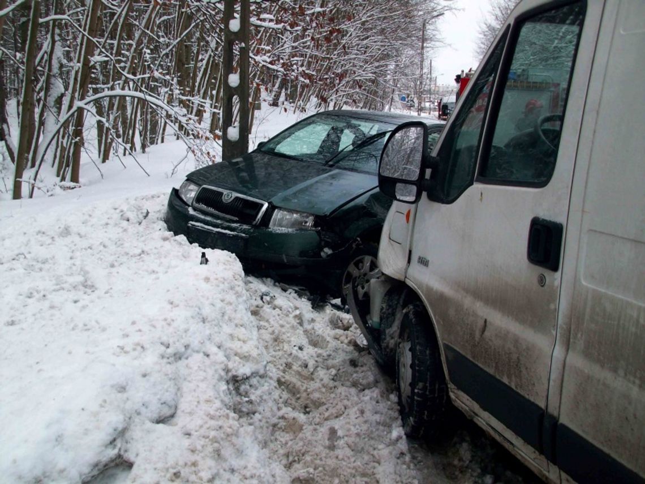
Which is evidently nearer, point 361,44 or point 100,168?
point 100,168

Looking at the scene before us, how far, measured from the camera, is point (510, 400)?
2260 millimetres

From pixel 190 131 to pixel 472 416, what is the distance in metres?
6.79

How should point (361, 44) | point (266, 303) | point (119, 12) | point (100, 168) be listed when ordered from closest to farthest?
1. point (266, 303)
2. point (119, 12)
3. point (100, 168)
4. point (361, 44)

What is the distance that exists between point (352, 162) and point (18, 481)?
4.22 m

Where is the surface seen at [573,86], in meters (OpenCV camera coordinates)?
(0.86, -0.53, 2.03)

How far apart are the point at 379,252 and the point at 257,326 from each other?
3.72 feet

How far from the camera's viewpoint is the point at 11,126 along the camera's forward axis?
18.3 metres

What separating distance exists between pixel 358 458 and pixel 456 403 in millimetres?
677

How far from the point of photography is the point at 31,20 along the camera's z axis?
909 cm

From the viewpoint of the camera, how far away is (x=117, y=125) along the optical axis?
13.8 metres

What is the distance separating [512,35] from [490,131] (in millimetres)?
403

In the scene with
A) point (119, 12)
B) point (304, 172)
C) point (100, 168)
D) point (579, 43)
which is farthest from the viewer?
point (100, 168)

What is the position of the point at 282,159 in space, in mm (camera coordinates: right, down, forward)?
(-417, -846, 6094)

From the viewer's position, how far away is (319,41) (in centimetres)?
1212

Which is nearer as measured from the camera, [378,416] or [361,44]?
[378,416]

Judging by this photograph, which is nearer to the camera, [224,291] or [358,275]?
[224,291]

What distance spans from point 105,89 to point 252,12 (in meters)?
4.26

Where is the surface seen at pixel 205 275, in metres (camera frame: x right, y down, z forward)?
(-0.83, 0.24, 4.18)

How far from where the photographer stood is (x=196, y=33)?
15.6 m

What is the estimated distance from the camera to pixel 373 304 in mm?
3902

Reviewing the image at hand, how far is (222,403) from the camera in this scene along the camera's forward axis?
3.07 m

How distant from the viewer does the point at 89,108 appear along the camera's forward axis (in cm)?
900
